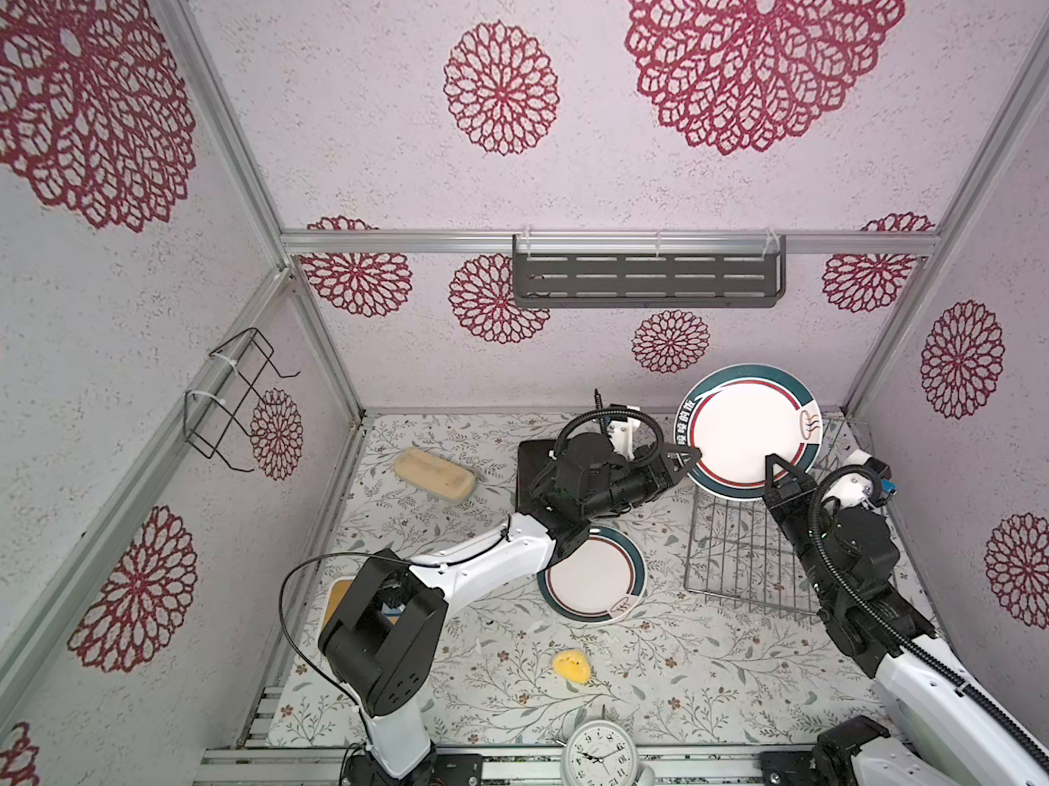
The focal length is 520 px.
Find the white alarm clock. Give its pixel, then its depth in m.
(600, 769), 0.735 m
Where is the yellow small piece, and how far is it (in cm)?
(572, 666), 84.1 cm
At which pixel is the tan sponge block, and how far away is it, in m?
(422, 469), 1.076 m
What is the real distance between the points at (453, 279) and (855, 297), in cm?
80.7
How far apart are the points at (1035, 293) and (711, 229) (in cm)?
50.1
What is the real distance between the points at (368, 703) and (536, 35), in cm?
85.7
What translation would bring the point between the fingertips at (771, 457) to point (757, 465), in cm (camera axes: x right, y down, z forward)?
-2.3, 1.1, -0.6
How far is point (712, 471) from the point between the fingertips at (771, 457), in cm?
8.3
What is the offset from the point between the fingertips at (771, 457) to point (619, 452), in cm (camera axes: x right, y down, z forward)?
-21.5, -0.7, 1.0
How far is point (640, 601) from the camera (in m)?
0.93
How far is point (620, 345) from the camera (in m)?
1.15
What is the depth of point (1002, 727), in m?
0.46
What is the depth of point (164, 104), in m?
0.70
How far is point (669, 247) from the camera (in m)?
0.95
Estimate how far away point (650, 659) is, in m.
0.88
